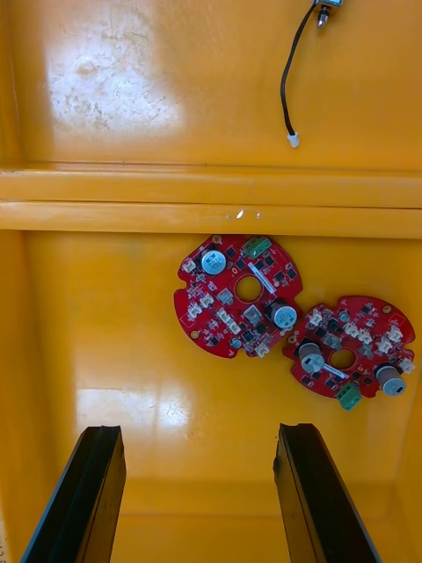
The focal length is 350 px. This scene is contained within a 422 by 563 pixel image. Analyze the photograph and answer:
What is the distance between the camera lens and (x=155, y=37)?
21.2cm

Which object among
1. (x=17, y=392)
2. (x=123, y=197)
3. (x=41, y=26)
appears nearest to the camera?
(x=123, y=197)

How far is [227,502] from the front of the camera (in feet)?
1.021

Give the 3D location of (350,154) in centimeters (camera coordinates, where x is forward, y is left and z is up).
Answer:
(22.9, -9.8, 8.0)

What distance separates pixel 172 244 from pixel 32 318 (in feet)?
0.398

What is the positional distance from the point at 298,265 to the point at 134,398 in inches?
6.64

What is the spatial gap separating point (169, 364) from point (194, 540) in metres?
0.171

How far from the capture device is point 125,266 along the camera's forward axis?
0.251m

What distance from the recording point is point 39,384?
0.272 meters

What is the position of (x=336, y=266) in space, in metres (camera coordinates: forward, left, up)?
(0.250, -0.097, 0.005)

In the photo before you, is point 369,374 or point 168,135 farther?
point 369,374

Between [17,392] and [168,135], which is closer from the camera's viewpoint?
[168,135]

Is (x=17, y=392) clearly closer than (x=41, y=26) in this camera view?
No

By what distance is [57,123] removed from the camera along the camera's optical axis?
22.6 cm

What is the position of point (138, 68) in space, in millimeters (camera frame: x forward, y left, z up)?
(217, 41, 130)

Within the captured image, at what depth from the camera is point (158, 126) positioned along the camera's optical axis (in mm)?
226

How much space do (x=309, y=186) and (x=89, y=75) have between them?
0.158 m

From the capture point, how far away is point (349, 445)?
0.294 meters

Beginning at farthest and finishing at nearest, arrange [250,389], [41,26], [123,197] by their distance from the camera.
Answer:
[250,389] > [41,26] > [123,197]

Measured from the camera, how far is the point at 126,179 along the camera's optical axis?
173 millimetres

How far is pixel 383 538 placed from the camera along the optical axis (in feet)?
1.009

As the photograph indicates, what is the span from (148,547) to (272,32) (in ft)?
1.348

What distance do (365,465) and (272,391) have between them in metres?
0.115
